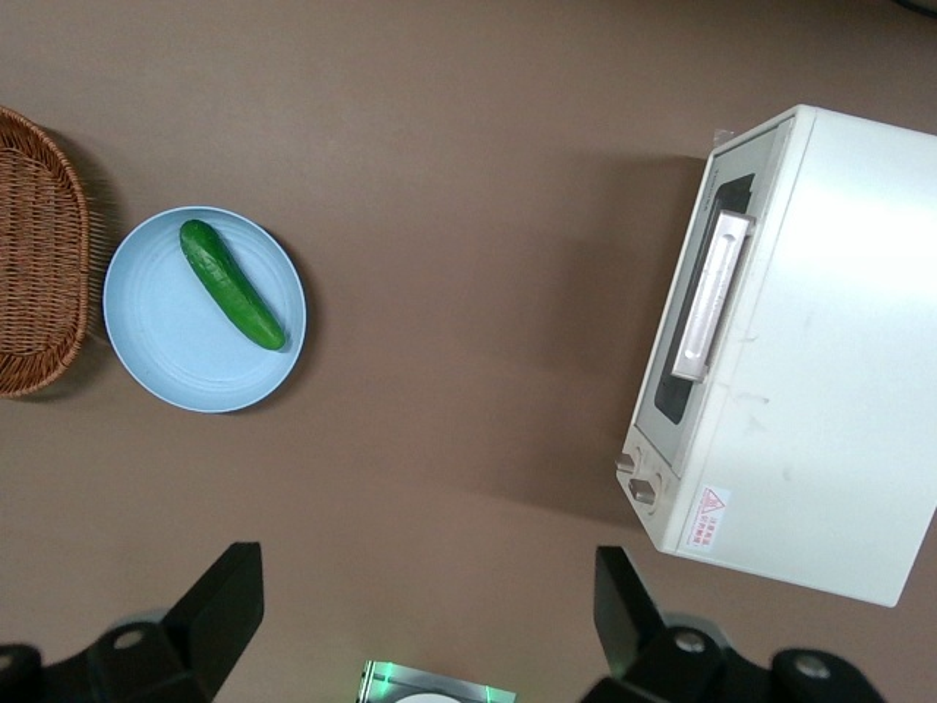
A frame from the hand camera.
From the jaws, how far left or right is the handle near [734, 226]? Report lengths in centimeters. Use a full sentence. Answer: The side-to-side move that centers the gripper on the handle near [734, 226] is 20.6 cm right.
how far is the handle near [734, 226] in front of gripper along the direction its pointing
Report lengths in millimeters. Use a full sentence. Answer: Along where the gripper points, the separation between its tips and the handle near [734, 226] is 292 mm.
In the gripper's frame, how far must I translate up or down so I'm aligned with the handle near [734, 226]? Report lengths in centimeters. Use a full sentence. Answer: The up/down offset of the handle near [734, 226] from the tool axis, in gripper coordinates, is 11.4 cm up.
